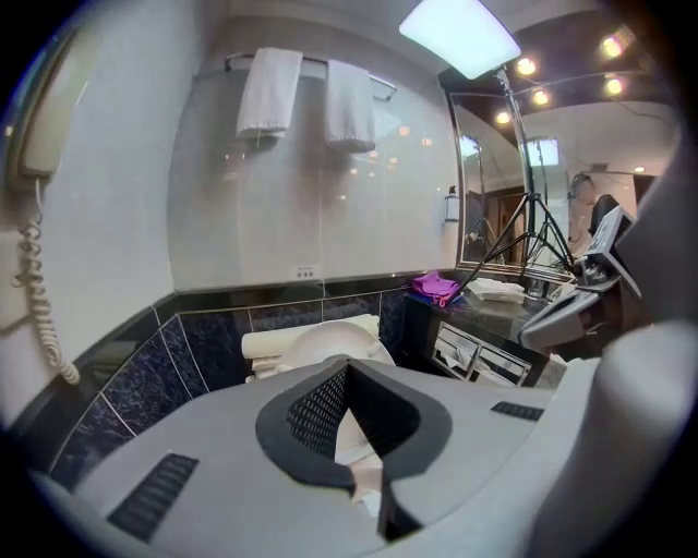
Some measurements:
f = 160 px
Question: Compare the depth of the seat at pixel column 326, row 340 and the surface at column 214, row 354. Which is farther?
Answer: The surface at column 214, row 354.

Question: depth of the surface at column 302, row 295
Roughly is fine.
Answer: 505 mm.

Question: Which lies at the greater depth: the surface at column 383, row 288 or the surface at column 339, row 263?
Answer: The surface at column 383, row 288.

